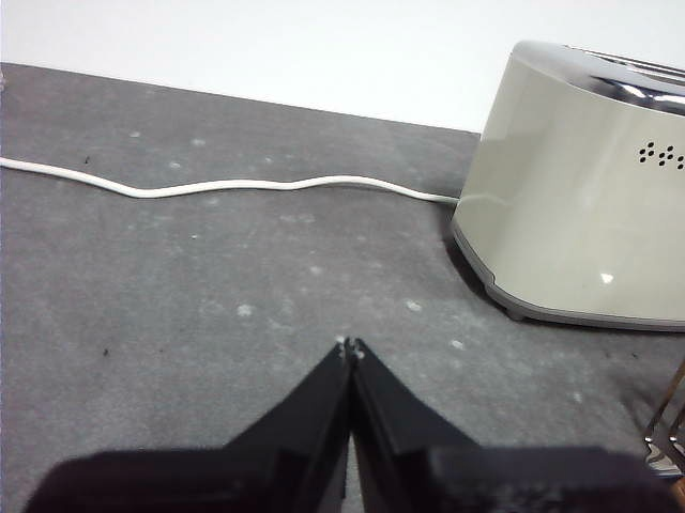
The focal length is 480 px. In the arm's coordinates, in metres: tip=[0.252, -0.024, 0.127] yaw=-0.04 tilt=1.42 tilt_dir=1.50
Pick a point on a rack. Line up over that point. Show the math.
Rack: pixel (668, 422)
Spot straight below the gripper: below the image
Offset right in the image ~ 0.231 m
Offset up in the image ~ 0.115 m
Image right, in the arm's axes = (cos(yaw), sin(yaw)) = (cos(-0.04), sin(-0.04)) = (0.999, -0.040)
Image up, in the arm's axes = (-sin(yaw), cos(yaw)) = (0.040, 0.999)
Move = offset right * image right + offset up * image up = 0.231 * (0.999, -0.040) + 0.115 * (0.040, 0.999) = (0.235, 0.106) m
Target = tip + move = (0.252, -0.024) + (0.235, 0.106) = (0.487, 0.082) m
Distance to move = sqrt(0.235**2 + 0.106**2) = 0.258 m
Lined up to begin with (within 0.02 m)? 0.258 >= 0.02, so no
